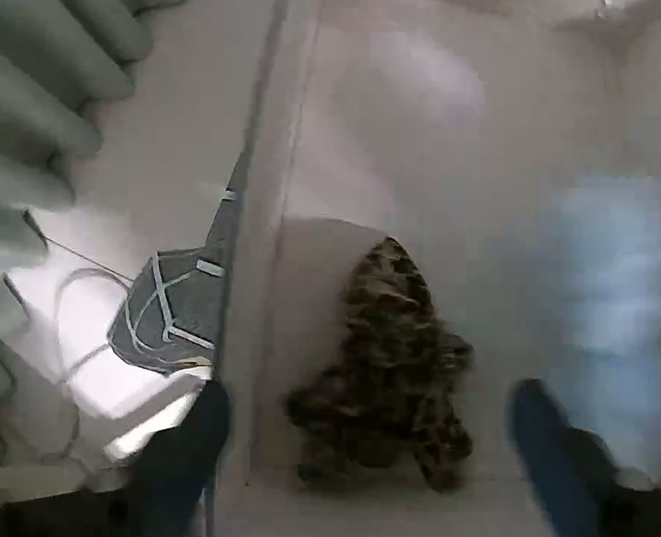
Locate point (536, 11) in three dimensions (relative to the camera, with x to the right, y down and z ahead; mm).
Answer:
(122, -158, 228)

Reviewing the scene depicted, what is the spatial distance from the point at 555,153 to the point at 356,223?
0.401 feet

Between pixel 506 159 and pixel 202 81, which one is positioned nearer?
pixel 506 159

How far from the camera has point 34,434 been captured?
2.562 feet

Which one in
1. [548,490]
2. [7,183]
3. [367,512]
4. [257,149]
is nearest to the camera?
[548,490]

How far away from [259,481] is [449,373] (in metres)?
0.100

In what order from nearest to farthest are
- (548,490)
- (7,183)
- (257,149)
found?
(548,490) < (257,149) < (7,183)

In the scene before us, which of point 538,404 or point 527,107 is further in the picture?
point 527,107

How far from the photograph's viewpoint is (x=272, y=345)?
8.88 inches

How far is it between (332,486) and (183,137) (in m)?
0.752

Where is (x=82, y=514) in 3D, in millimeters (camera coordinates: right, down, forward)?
(-46, 44, 66)

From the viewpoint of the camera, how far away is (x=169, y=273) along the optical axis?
0.287 m

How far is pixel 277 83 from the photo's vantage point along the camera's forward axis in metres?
0.157

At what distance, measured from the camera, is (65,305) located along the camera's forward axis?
794 millimetres

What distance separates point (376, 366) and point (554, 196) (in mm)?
137

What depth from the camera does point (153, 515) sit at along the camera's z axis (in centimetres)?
7.0

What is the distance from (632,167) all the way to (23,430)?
42.72 inches

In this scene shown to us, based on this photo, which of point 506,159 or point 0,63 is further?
point 0,63

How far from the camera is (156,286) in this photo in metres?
0.283

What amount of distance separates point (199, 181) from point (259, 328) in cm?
66.1

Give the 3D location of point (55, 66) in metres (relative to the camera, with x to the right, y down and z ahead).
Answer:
(-0.463, -0.329, 0.611)

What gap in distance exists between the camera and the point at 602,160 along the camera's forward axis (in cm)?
23.4

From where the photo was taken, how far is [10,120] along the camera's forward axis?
578 millimetres
